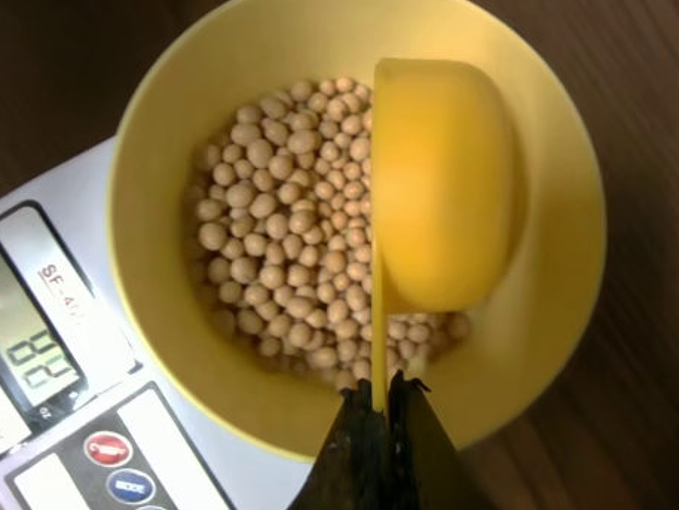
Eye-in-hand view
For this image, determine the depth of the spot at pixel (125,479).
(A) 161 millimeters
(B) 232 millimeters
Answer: (A) 161 millimeters
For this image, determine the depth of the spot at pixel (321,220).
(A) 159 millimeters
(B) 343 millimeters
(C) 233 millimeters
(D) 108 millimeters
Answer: (A) 159 millimeters
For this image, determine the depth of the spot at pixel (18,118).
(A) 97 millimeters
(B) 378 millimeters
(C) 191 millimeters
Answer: (C) 191 millimeters
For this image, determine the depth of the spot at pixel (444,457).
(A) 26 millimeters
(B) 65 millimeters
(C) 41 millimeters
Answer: (B) 65 millimeters
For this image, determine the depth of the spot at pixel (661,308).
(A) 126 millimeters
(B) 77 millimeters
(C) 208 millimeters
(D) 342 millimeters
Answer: (C) 208 millimeters
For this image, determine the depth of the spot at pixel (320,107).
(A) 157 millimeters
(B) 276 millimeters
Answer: (A) 157 millimeters
